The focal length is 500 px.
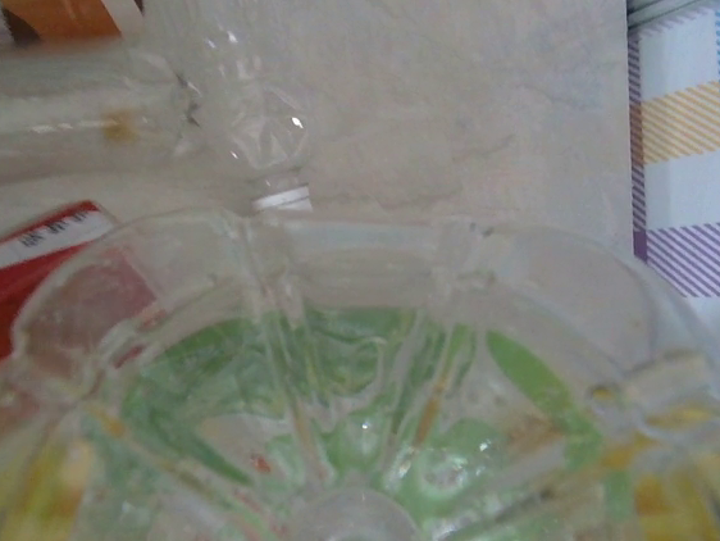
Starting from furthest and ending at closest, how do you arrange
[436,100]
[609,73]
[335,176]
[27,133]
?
[609,73] > [436,100] > [335,176] > [27,133]

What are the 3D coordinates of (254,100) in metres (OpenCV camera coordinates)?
(-0.051, -0.082, 0.237)

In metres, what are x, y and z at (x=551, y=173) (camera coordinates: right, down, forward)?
(0.190, -0.096, 0.503)

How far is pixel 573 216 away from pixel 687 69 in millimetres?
303

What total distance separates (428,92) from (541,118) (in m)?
0.160

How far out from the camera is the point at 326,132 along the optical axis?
0.331 meters

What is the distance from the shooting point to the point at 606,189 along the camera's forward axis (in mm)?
574

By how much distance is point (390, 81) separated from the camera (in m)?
0.371

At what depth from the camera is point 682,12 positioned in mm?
641

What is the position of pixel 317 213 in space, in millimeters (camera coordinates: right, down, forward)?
(-28, -37, 322)

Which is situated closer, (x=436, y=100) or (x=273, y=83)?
(x=273, y=83)

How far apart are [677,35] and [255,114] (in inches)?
26.06

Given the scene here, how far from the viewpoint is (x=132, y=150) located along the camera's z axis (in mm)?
252

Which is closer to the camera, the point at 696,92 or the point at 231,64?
the point at 231,64

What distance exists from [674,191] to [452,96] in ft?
1.304

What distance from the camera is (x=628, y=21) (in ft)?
2.203

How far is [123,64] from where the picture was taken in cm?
22.1

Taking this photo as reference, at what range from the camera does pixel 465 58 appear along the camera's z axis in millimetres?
428

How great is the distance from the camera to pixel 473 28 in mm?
438

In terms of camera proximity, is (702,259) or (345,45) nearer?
(345,45)

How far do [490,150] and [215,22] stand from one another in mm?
281

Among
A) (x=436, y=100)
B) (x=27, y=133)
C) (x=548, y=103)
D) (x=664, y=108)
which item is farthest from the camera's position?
(x=664, y=108)

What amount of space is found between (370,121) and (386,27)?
3.04 inches
